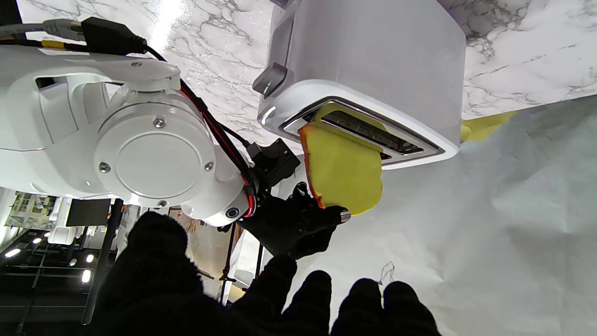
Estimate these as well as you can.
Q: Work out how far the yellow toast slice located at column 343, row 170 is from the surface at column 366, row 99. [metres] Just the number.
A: 0.122
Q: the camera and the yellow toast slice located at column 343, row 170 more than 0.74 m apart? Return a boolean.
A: False
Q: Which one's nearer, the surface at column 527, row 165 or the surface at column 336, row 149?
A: surface at column 336, row 149
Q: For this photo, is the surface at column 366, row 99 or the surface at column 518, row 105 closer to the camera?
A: surface at column 366, row 99
